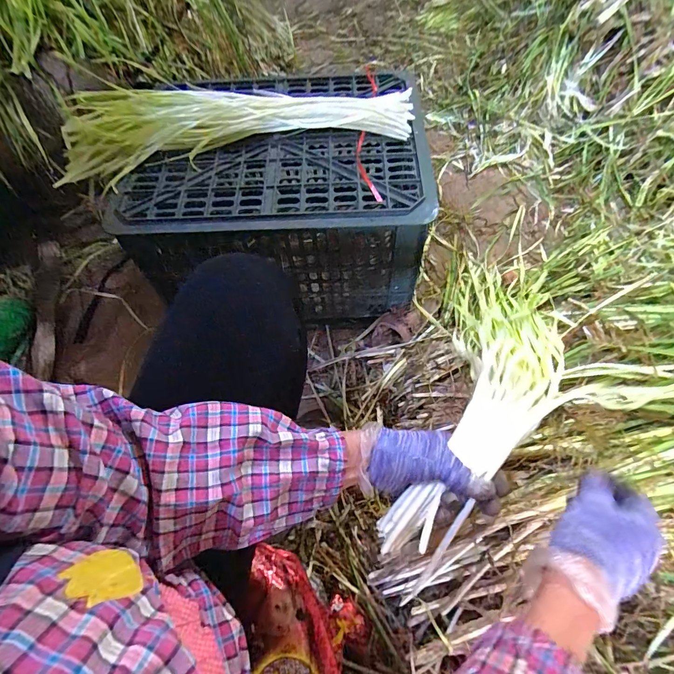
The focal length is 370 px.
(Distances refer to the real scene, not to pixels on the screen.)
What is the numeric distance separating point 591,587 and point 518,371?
0.238 m

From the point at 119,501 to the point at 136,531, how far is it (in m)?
0.031

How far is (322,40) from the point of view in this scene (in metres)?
1.364

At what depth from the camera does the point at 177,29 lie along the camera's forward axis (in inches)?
28.77

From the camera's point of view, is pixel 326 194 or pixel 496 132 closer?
pixel 326 194

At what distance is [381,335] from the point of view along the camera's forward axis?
0.740m

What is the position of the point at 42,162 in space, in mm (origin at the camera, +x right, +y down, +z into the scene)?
(-631, -374, 794)

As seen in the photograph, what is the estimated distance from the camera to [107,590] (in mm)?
212

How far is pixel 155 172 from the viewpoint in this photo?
1.938ft

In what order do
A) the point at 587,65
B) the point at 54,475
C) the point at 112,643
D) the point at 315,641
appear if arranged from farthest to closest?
the point at 587,65, the point at 315,641, the point at 54,475, the point at 112,643

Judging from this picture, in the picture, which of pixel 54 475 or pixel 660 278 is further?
pixel 660 278

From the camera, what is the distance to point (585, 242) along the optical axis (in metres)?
0.846

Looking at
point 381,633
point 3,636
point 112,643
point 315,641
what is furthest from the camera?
point 381,633

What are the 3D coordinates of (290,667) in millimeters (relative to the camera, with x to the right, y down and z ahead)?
(-54, 383, 430)

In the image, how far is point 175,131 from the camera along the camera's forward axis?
58.1 centimetres

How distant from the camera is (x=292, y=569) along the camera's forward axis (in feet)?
1.589

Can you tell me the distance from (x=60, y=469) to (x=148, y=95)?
637 mm

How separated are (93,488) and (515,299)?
73.7 cm

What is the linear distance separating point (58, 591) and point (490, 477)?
1.119 ft

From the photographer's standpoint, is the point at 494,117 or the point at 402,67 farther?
the point at 402,67

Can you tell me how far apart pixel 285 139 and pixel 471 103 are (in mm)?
693

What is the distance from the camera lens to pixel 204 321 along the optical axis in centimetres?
79.9

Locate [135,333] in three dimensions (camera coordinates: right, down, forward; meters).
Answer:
(-0.433, -0.007, 0.795)
